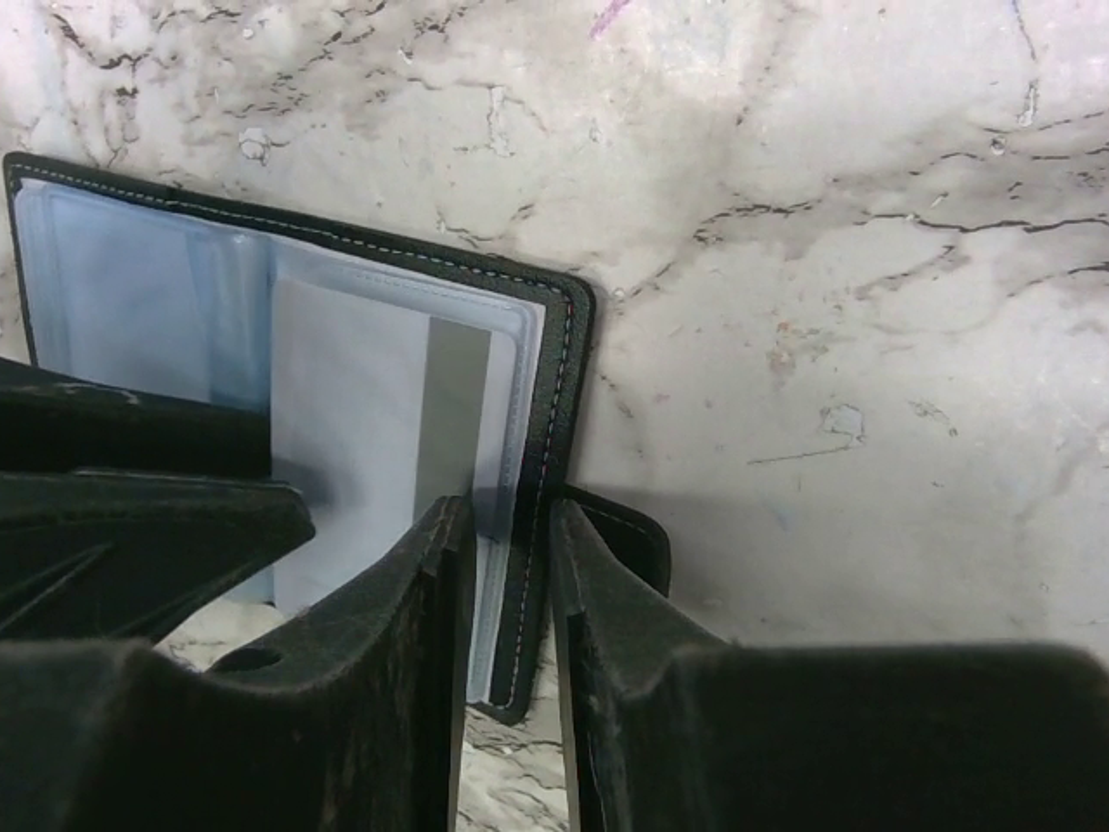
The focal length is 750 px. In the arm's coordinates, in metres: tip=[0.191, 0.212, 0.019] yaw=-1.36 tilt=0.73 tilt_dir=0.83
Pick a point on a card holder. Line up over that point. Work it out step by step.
Card holder: pixel (116, 238)
Where the gripper would land: (513, 513)
Error right in the picture ≈ -0.101 m
Error up in the picture ≈ 0.052 m
Picture right, in the arm's axes = (cos(yaw), sin(yaw)) = (cos(-1.36), sin(-1.36)) = (0.209, -0.978)
Picture up, in the arm's axes = (-sin(yaw), cos(yaw)) = (0.978, 0.209)
Move = error right × picture right + error up × picture up = -0.101 × (0.209, -0.978) + 0.052 × (0.978, 0.209) = (0.030, 0.110) m
Goal = tip + move = (0.191, 0.212) + (0.030, 0.110) = (0.221, 0.322) m
Length of the move = √(0.030² + 0.110²) = 0.114 m
Lined up to begin with (within 0.02 m)? 0.114 ≥ 0.02, so no
